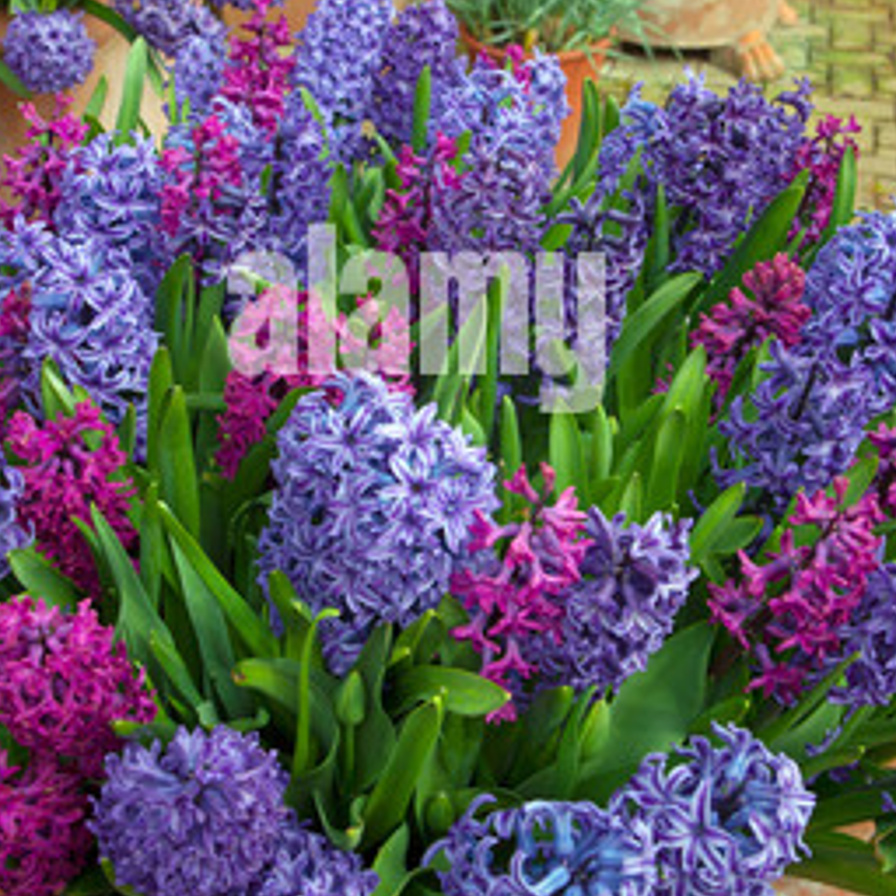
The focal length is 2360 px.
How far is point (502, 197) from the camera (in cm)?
142.7
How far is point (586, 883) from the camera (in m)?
1.25
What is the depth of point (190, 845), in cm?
124.1
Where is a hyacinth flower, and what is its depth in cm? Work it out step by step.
Location: (369, 509)
Opposite edges: (341, 673), (386, 383)
Apparent size = √((386 − 341)² + (673 − 383)²) = 293 px
Physical size ≈ 15.6 cm
Distance from the camera = focal length × physical size / apparent size = 2360 × 15.6 / 293 = 125.7 cm
